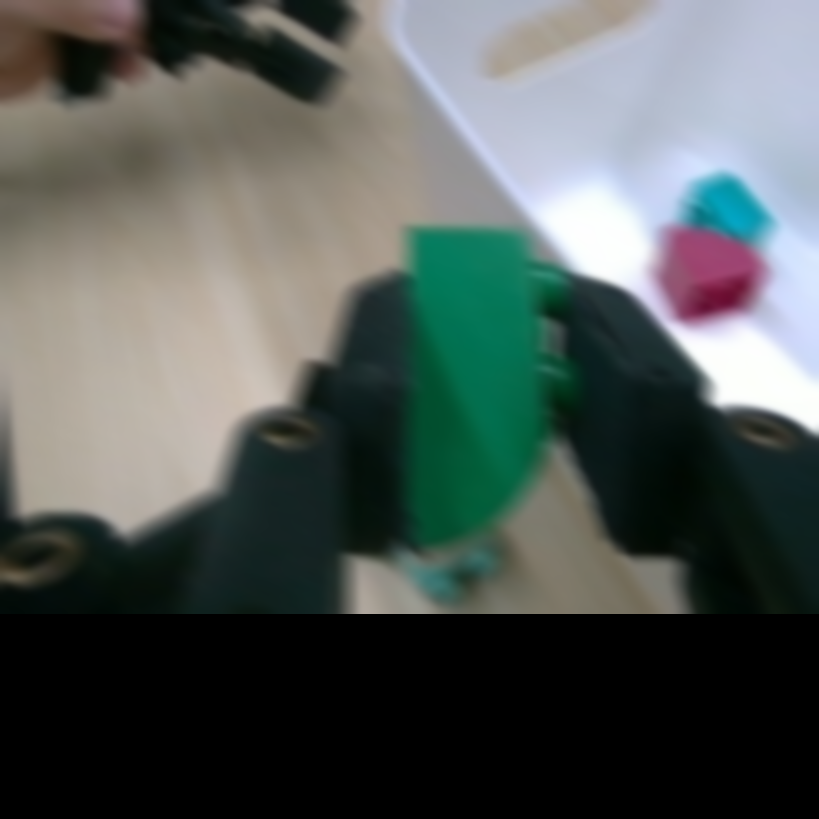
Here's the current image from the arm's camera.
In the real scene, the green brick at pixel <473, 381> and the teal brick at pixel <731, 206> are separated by 0.231 m, point to point.
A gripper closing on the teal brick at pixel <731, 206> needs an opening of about 0.034 m.
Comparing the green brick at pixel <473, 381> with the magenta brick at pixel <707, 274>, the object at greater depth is the magenta brick.
